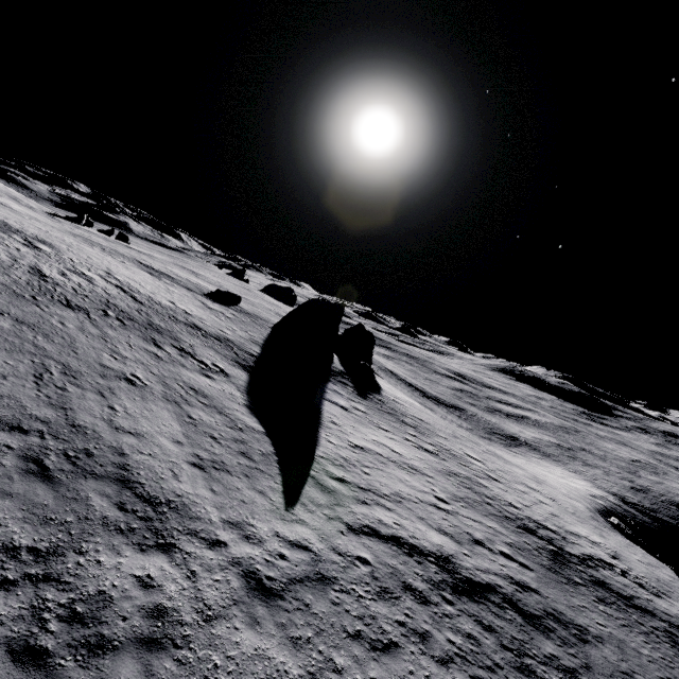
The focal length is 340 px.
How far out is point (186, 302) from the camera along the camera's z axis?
29578mm

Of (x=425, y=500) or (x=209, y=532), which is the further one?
(x=425, y=500)

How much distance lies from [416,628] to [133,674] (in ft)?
21.5

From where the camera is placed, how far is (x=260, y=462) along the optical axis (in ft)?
42.2

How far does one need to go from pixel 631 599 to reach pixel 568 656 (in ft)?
27.5

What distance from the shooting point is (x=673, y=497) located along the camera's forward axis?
7250 cm

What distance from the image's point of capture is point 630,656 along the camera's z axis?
1152cm

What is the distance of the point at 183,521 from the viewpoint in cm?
886

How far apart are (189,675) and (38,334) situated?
1264 cm

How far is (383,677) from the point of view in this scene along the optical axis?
23.8 ft

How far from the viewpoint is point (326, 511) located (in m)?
12.0

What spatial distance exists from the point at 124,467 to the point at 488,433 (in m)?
76.8

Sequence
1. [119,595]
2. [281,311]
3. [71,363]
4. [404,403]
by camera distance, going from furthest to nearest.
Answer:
[281,311]
[404,403]
[71,363]
[119,595]

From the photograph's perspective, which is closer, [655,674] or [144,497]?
[144,497]

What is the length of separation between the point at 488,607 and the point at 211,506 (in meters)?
9.18

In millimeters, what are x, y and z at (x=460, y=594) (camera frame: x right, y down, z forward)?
(3827, 8038, 10695)

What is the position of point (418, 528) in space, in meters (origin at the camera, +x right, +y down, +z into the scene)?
(3.11, 7.45, 13.36)

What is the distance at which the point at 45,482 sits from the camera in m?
7.88

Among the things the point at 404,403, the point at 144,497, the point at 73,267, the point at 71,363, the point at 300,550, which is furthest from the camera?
the point at 404,403

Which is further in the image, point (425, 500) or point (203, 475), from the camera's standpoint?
point (425, 500)

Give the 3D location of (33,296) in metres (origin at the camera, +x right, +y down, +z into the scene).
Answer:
(-13.69, -1.92, 15.18)

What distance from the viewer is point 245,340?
93.0 ft

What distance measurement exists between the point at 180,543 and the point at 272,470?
4.66m
